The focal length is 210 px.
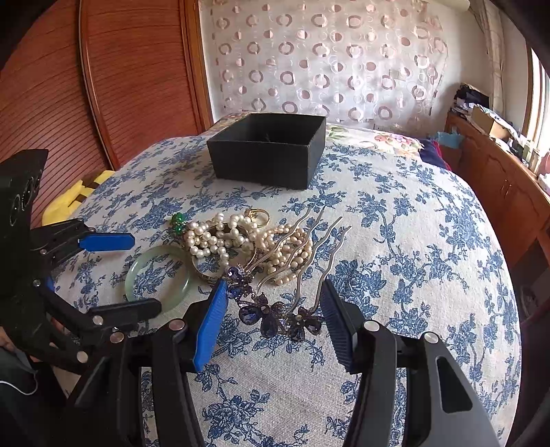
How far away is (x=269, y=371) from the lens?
4.53 inches

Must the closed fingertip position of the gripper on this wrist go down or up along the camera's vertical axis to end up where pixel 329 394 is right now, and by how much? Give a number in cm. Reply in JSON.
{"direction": "down", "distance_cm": 6.5}

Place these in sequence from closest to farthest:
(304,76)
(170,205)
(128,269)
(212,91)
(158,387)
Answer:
(158,387) < (128,269) < (170,205) < (304,76) < (212,91)

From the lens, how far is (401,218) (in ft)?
0.662

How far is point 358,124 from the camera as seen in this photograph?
177.6cm

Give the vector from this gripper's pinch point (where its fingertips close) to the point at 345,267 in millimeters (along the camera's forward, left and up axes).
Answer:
(38, -58, 7)

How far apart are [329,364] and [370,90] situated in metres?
2.130

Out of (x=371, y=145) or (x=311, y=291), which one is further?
(x=371, y=145)

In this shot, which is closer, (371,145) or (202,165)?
(202,165)

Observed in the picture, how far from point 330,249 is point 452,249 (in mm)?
141

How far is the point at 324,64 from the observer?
1.449 meters

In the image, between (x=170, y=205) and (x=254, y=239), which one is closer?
(x=254, y=239)

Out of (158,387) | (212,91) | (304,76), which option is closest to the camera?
(158,387)

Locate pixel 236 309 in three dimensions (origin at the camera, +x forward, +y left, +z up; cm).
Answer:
(14.9, 2.8, -5.7)

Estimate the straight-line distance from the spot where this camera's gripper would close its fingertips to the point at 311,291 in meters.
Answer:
0.038

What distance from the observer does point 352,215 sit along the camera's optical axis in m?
0.209

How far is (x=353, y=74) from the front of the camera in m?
1.430

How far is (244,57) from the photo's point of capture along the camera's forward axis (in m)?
1.566

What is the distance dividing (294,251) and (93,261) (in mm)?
237

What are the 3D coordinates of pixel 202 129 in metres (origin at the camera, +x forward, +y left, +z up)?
(1.317, 0.502, 0.725)

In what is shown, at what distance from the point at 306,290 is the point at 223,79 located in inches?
94.88

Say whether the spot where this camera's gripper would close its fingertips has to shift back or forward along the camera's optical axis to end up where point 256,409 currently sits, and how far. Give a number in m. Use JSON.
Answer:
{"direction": "back", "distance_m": 0.033}

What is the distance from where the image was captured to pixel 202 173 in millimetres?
292

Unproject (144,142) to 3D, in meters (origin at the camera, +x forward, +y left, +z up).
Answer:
(0.886, 0.674, 0.469)

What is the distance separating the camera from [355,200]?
22.6cm

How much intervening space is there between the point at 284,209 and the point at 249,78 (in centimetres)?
217.1

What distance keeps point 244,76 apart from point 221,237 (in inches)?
87.72
